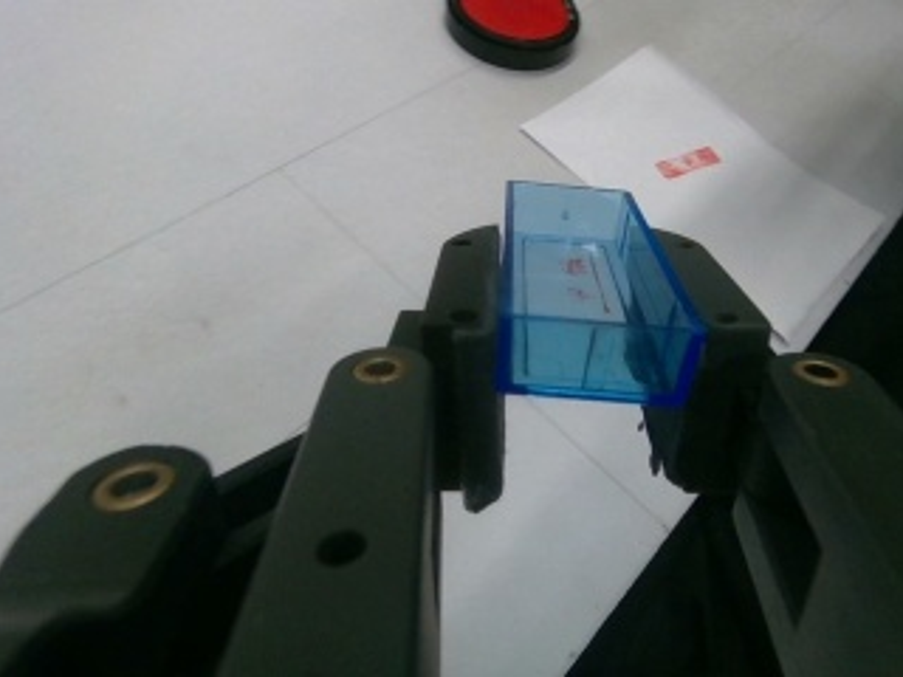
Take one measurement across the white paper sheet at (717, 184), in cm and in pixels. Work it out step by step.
Physical span ≈ 15.0 cm
Edge pixels: (596, 81), (834, 285)
Apparent span = √((834 - 596)² + (285 - 81)²) = 313 px
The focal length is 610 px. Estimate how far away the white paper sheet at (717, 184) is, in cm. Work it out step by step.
Distance from the camera = focal length · physical span / apparent span = 610 · 15.0 / 313 = 29.2 cm
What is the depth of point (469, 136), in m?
0.27
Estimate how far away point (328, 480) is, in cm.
6.1
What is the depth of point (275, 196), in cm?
23.2
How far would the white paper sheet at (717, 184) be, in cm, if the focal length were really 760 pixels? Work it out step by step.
Distance from the camera = focal length · physical span / apparent span = 760 · 15.0 / 313 = 36.4 cm
